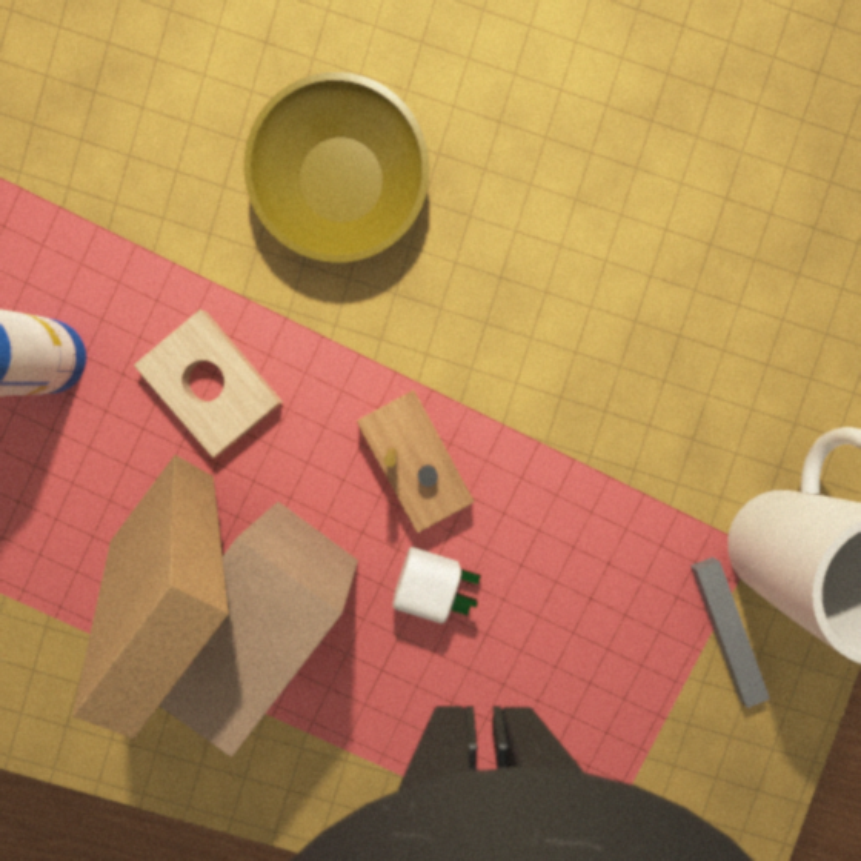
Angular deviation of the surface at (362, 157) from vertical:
90 deg
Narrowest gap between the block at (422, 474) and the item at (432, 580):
0.5 inches
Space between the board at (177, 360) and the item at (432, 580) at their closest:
5.0 inches
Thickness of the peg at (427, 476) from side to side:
0.5 inches
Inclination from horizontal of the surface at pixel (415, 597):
2 deg
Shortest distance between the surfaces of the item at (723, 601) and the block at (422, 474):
6.1 inches
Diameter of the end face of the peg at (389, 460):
0.3 inches
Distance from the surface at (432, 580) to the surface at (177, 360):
8.3 inches
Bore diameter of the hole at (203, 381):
1.1 inches
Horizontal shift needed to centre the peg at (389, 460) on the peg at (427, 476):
1.0 inches
